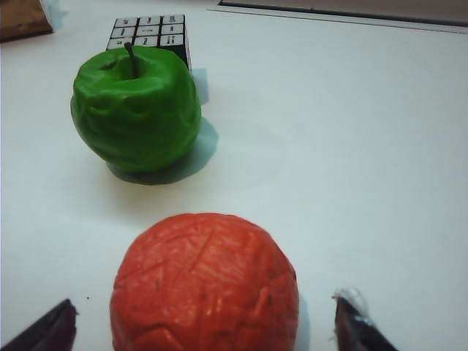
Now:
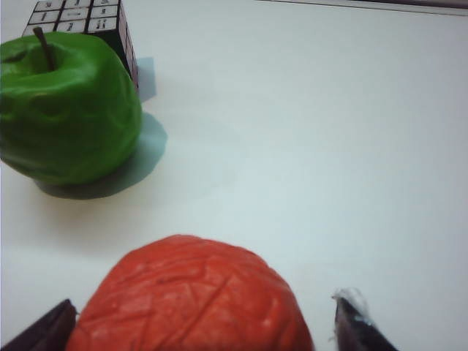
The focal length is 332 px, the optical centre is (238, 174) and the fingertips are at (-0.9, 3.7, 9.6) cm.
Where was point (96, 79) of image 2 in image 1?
[173, 86]
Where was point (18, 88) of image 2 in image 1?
[114, 90]
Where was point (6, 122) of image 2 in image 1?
[102, 116]
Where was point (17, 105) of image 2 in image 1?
[112, 103]
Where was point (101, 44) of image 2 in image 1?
[175, 57]
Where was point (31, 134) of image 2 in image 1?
[120, 127]
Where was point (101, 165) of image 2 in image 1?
[168, 156]
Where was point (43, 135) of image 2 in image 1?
[129, 128]
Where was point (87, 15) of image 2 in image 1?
[158, 32]
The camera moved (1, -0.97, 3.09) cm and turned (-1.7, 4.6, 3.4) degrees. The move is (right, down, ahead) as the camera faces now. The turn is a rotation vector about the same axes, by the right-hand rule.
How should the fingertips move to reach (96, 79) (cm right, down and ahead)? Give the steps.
Same point in image 1: (173, 86)
Lens distortion: small
Without the rotation = (173, 86) rotated by (1.7, -4.6, -3.4) degrees = (139, 78)
Disparity in x = 139 − 96 = 43 px
Pixels from centre = 139 − 238 = -99 px
Depth = (focal length × move right − pixels from centre × move ahead) / disparity = (332 × 1 − (-99) × 3.09) / 43 = (332 − (-305.91)) / 43 = 637.91 / 43 = 14.8 cm
Right of the camera = (x − centre x) × depth / focal length = (96 − 238) × 14.8 / 332 = -6.3 cm
Down from the camera = (y − centre y) × depth / focal length = (79 − 174) × 14.8 / 332 = -4.2 cm
From the fingertips = (right, down, depth) − fingertips = (-6.3, -4.2, 14.8) − (-0.9, 3.7, 9.6) = (-5.4, -7.9, 5.2) cm
Between the fingers? no
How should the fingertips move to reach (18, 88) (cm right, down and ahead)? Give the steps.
Same point in image 1: (114, 90)
Lens distortion: small
Without the rotation = (114, 90) rotated by (1.7, -4.6, -3.4) degrees = (76, 85)
Disparity in x = 76 − 18 = 58 px
Pixels from centre = 76 − 238 = -162 px
Depth = (focal length × move right − pixels from centre × move ahead) / disparity = (332 × 1 − (-162) × 3.09) / 58 = (332 − (-500.58)) / 58 = 832.58 / 58 = 14.4 cm
Right of the camera = (x − centre x) × depth / focal length = (18 − 238) × 14.4 / 332 = -9.5 cm
Down from the camera = (y − centre y) × depth / focal length = (88 − 174) × 14.4 / 332 = -3.7 cm
From the fingertips = (right, down, depth) − fingertips = (-9.5, -3.7, 14.4) − (-0.9, 3.7, 9.6) = (-8.6, -7.4, 4.8) cm
Between the fingers? no
